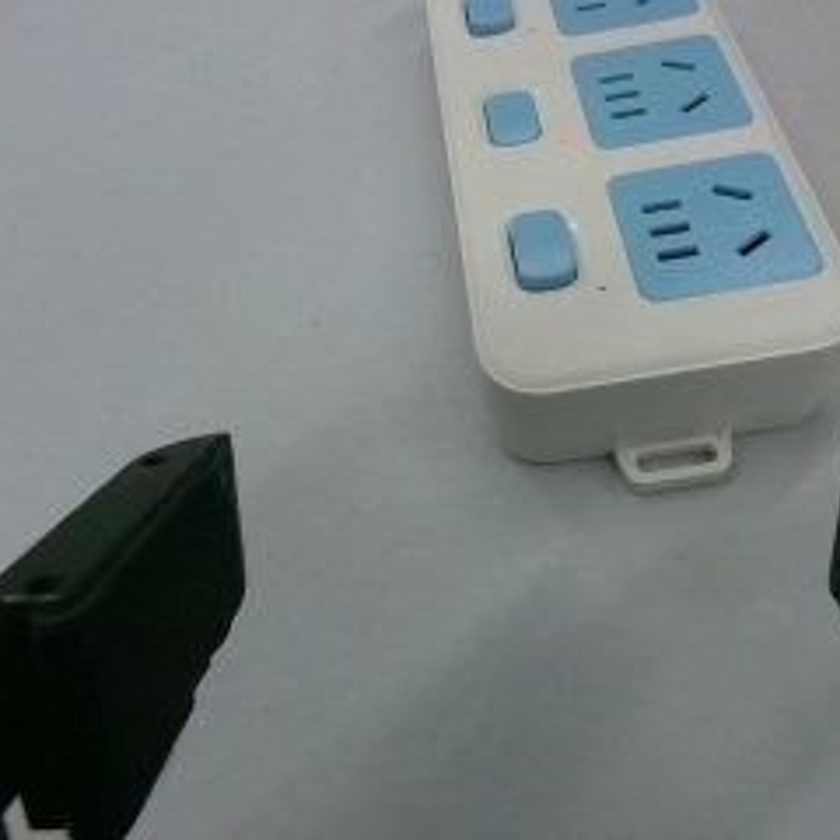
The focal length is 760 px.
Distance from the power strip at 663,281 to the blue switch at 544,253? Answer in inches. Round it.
about 1 in
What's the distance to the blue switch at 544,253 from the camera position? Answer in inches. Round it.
about 6 in
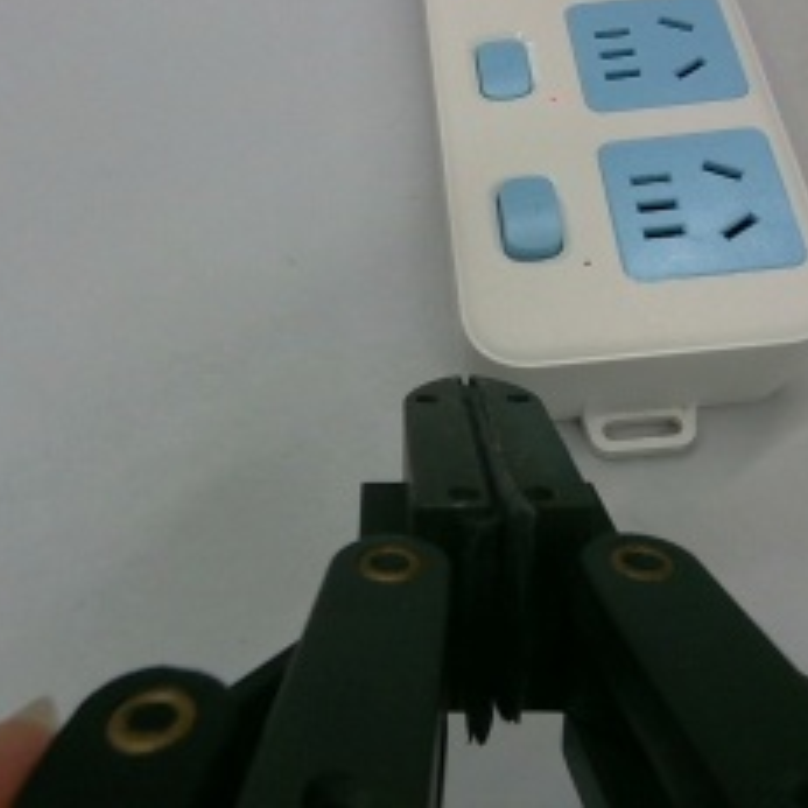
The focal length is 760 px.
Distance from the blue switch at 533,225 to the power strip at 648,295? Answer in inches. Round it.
about 1 in
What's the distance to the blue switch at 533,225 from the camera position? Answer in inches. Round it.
about 6 in
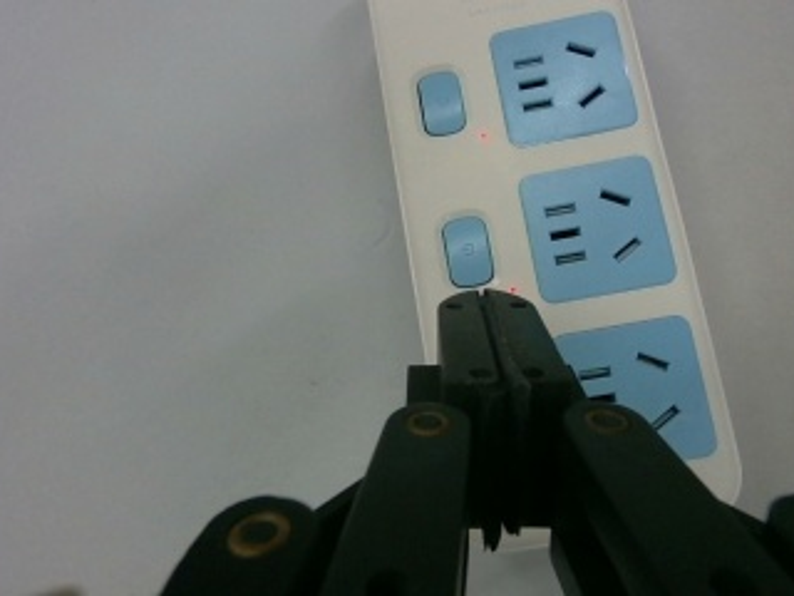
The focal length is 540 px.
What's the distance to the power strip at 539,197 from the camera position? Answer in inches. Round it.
about 5 in
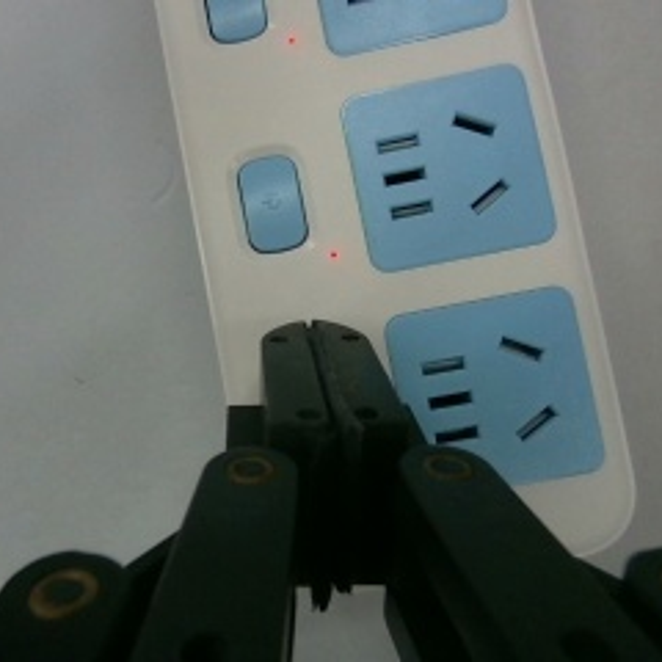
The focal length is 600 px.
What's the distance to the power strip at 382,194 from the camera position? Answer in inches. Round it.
about 4 in
